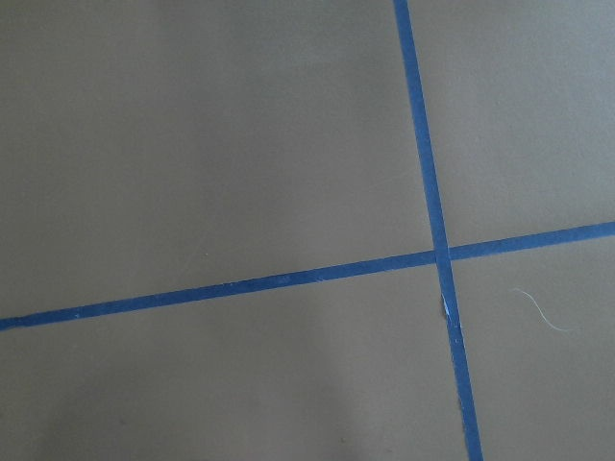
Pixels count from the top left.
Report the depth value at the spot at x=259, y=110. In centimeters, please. Its depth is about 34.5 cm.
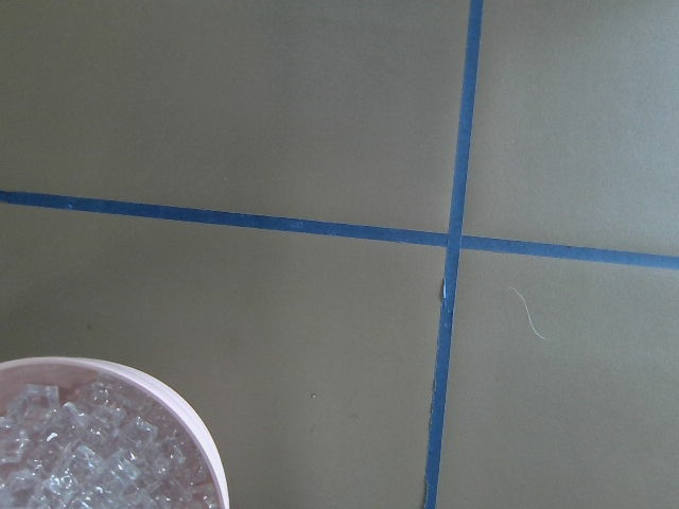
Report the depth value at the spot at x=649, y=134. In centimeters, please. Its depth is about 38.4 cm.
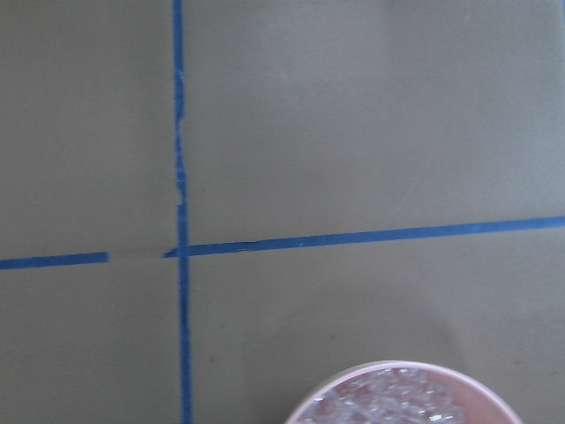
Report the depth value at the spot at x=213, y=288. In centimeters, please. Its depth is about 38.6 cm.
